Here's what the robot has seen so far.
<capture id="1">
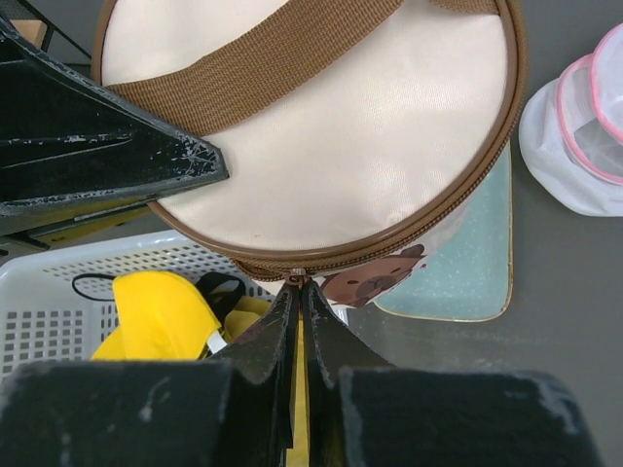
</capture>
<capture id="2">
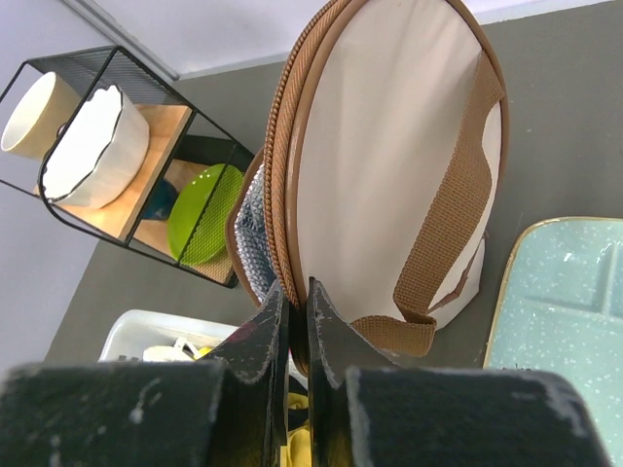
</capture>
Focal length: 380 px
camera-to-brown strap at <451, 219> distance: 7 inches
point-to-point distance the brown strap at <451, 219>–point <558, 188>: 8 inches
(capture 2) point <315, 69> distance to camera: 4 inches
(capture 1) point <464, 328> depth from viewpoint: 15 inches
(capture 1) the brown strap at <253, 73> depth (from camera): 6 inches
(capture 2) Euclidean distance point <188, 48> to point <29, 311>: 23 inches
